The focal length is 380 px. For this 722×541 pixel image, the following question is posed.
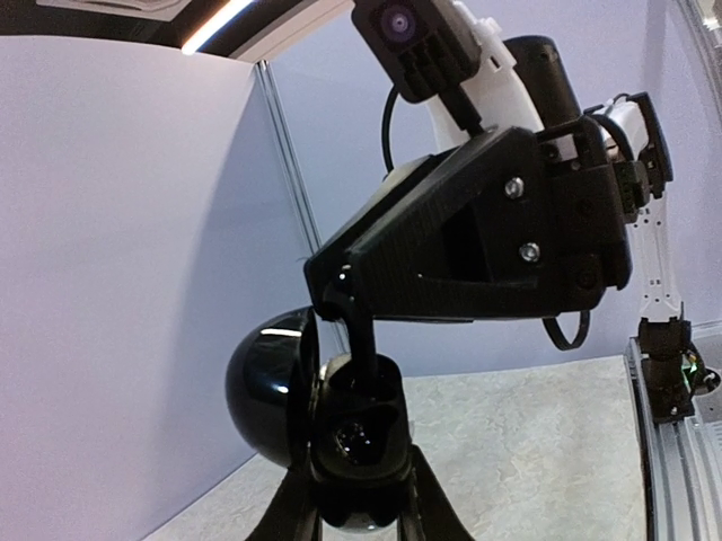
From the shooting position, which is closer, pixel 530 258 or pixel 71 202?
pixel 530 258

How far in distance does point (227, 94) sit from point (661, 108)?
0.989 m

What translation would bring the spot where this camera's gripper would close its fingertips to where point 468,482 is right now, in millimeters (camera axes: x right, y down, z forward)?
(159, 259, 383)

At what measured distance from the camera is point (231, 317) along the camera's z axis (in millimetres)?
786

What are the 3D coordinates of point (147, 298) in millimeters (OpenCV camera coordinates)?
(-385, 60, 632)

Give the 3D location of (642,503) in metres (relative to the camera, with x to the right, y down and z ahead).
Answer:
(0.334, 0.279, 0.303)

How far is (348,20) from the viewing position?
841 millimetres

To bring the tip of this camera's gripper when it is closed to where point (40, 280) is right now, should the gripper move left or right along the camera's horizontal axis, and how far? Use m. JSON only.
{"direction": "left", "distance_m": 0.508}

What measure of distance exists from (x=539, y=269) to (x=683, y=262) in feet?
2.492

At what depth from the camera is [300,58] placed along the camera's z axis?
0.942m

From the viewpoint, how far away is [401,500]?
2.74 inches

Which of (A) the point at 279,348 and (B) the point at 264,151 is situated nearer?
(A) the point at 279,348

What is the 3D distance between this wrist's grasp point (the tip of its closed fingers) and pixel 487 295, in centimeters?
5.8

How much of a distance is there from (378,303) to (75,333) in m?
0.635

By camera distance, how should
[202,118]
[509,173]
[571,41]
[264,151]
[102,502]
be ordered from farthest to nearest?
[264,151], [202,118], [571,41], [102,502], [509,173]

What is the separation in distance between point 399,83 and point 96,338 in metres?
0.633

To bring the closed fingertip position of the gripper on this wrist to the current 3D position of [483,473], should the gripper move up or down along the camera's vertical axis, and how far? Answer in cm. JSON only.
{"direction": "down", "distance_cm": 25.1}

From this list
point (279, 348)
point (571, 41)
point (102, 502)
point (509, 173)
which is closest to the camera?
point (279, 348)

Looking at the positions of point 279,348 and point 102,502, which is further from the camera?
point 102,502

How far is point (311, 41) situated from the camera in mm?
911

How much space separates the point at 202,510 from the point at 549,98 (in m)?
0.749

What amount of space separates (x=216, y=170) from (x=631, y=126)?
79.3 centimetres

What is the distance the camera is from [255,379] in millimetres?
78

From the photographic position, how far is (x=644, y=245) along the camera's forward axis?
417 mm

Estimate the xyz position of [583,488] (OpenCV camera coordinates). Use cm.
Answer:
(28.8, 28.4, 37.4)

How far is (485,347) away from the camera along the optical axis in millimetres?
850

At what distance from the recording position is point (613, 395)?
21.05 inches
